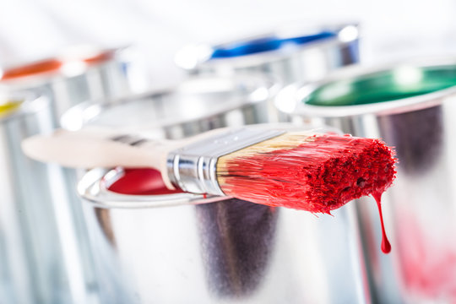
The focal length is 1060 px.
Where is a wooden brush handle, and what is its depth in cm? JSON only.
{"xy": [105, 149], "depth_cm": 45.1}
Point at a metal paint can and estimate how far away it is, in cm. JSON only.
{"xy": [186, 107], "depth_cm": 57.5}
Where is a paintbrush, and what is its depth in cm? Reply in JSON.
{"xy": [238, 162], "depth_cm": 39.0}
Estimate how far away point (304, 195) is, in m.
0.371
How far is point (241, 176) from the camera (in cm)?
38.7
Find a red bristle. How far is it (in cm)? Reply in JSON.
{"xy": [312, 173], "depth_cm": 36.9}
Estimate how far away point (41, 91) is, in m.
0.602
